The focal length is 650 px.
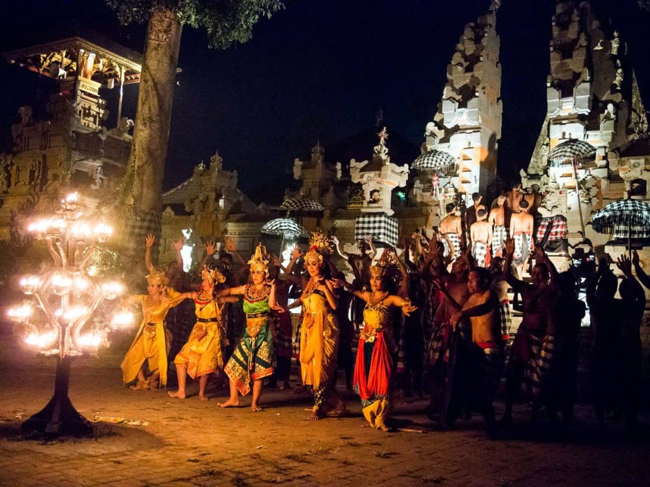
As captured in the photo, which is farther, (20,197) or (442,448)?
(20,197)

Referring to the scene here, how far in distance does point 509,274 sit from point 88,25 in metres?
25.7

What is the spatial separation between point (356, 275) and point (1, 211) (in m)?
24.2

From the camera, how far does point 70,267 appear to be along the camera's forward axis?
21.4ft

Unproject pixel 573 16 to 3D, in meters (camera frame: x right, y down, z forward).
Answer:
(7.77, -7.11, 20.39)

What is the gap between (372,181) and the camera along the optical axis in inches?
677

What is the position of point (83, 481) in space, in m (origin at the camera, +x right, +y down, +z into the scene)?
(-1.76, 1.74, 4.75)

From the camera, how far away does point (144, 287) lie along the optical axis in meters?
12.8

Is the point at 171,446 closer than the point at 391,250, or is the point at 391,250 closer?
the point at 171,446

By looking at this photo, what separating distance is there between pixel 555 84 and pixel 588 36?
2.02m

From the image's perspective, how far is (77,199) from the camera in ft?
21.9

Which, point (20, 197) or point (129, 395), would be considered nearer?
point (129, 395)

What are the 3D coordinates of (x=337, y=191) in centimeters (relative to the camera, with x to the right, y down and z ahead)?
(46, -197, 2469)

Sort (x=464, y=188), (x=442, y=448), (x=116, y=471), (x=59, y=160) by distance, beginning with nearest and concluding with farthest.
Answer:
(x=116, y=471) < (x=442, y=448) < (x=464, y=188) < (x=59, y=160)

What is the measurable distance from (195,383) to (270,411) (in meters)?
2.50

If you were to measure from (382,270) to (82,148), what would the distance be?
969 inches

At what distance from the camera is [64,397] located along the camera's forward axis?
20.7 ft

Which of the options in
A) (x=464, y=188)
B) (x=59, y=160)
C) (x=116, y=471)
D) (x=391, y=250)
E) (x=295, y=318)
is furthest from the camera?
(x=59, y=160)

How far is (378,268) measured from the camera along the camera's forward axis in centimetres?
744

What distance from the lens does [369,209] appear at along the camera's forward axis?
17.1 metres

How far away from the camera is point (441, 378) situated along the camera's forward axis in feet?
26.1

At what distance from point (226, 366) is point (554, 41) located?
16.8 meters

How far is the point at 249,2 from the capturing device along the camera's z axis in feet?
44.1
